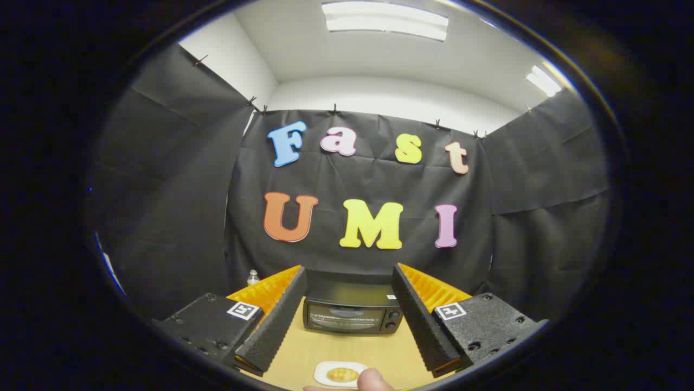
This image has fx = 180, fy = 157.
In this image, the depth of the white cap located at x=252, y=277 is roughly 55.8cm.
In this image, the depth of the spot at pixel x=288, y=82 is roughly 170.6cm.
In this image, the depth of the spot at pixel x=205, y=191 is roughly 67.5cm.
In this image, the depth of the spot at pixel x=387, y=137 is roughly 110.8cm.
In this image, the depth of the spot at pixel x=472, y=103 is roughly 150.8cm.
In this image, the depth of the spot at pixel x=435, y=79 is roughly 154.9cm.
